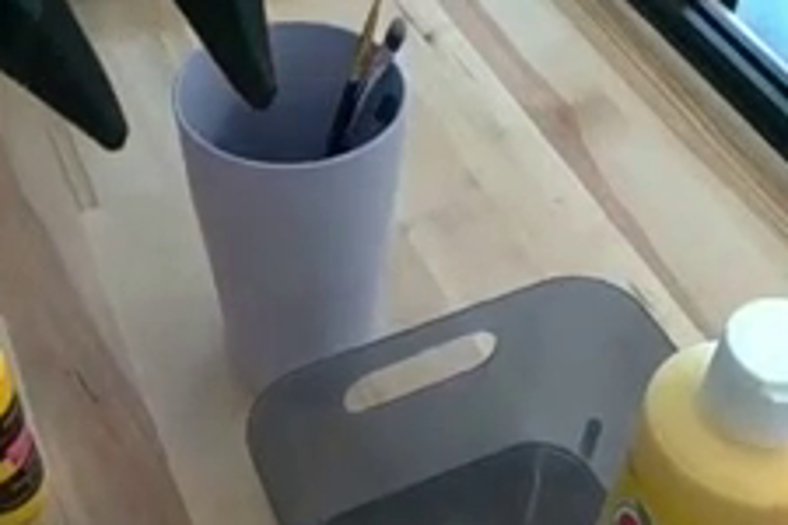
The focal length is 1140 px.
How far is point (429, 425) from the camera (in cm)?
39.5
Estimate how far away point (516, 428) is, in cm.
41.7
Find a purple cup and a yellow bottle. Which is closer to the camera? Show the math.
Purple cup: at (288, 201), depth ≈ 35.0 cm
Yellow bottle: at (740, 456), depth ≈ 25.5 cm
Compare the depths: 25.5 < 35.0
Closer to the camera: yellow bottle
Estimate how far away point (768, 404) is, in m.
0.243
